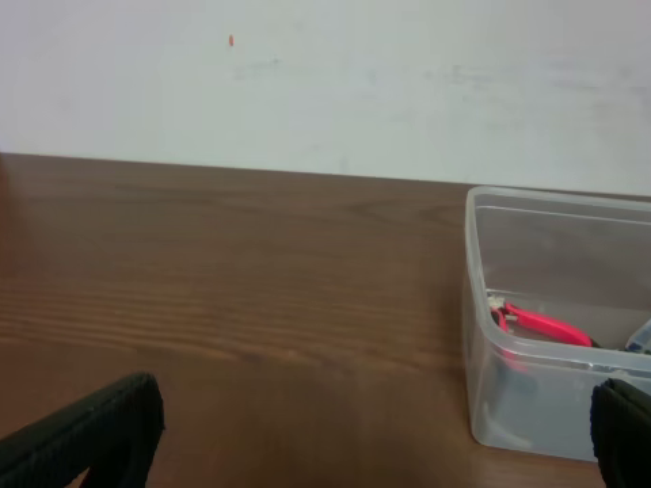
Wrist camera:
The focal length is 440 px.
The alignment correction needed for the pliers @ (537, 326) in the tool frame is 12.8 cm to the right and 14.3 cm down.
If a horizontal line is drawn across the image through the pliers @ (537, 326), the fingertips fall below it.
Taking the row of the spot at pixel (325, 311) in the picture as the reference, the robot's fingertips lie below it.
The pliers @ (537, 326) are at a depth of 35.5 cm.
